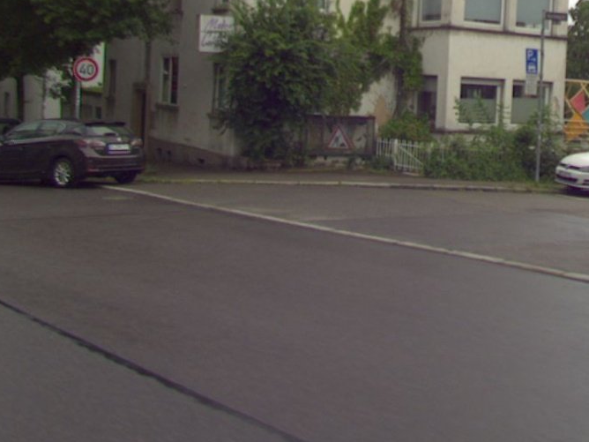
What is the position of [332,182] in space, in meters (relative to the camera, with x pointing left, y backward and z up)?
(-0.94, -21.18, 0.88)

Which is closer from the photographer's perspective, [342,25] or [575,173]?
[575,173]

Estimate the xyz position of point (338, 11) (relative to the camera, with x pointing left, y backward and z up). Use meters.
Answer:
(-1.23, -25.21, 5.83)

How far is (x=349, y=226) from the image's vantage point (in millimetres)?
13100

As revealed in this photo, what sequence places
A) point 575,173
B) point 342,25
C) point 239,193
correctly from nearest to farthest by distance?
point 239,193 < point 575,173 < point 342,25

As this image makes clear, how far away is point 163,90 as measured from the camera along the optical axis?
29600mm

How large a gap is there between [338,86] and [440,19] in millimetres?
4150

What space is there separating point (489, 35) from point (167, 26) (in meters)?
9.19

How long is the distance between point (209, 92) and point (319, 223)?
13.4m

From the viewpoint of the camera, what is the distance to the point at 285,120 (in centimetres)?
2333

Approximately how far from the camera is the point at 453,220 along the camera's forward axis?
14.7 m

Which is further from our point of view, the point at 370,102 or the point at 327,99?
the point at 370,102

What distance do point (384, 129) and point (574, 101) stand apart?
275 inches

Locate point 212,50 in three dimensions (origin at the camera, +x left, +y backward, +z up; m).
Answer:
(2.18, -23.96, 4.42)

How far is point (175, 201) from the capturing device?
54.9ft

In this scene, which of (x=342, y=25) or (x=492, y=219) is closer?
(x=492, y=219)

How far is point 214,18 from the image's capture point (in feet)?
83.5

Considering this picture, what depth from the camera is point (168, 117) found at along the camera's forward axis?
94.9ft

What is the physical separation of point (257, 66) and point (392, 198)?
6215 millimetres

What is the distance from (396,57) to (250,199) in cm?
1074

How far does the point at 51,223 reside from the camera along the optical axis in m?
13.2

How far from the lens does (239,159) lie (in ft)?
80.4

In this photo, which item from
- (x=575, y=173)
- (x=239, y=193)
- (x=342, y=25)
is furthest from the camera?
(x=342, y=25)
